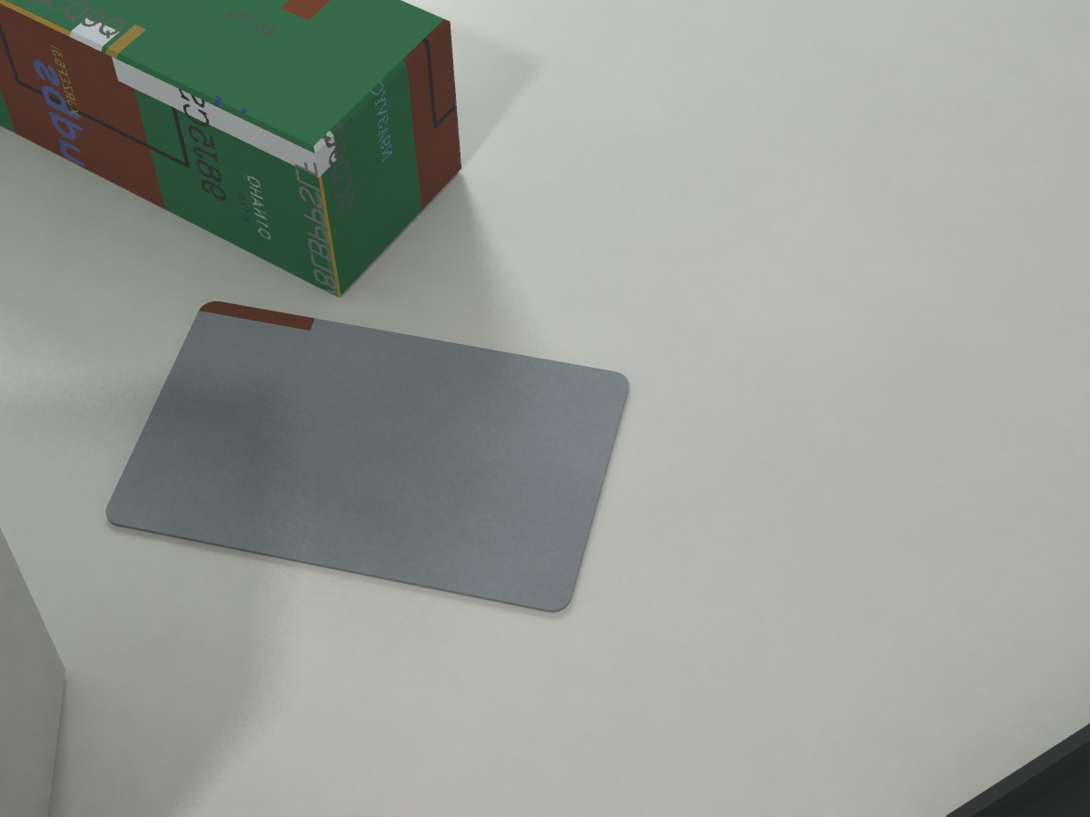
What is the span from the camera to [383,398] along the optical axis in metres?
0.34

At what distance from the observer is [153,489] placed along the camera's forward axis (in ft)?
1.09

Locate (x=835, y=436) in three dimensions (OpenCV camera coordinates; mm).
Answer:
(54, 5, 338)

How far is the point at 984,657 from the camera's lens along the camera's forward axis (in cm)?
30.9

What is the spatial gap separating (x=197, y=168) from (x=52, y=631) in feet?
0.32

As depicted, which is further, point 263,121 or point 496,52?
point 496,52

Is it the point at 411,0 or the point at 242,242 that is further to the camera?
the point at 411,0

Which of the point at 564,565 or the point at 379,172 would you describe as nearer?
the point at 564,565

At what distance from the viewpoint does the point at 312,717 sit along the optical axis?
0.999 ft

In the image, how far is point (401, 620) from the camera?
0.32m

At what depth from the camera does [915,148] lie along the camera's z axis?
0.38 meters

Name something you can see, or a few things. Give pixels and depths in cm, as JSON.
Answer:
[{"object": "card", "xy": [376, 455], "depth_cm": 33.6}]

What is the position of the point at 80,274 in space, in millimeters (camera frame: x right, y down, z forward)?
(-93, -27, 366)

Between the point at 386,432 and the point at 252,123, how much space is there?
0.202 ft

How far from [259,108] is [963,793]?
6.77 inches

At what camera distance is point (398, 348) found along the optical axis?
35.1cm

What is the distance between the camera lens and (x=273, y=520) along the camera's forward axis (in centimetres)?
32.8

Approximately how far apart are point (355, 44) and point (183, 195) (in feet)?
0.17
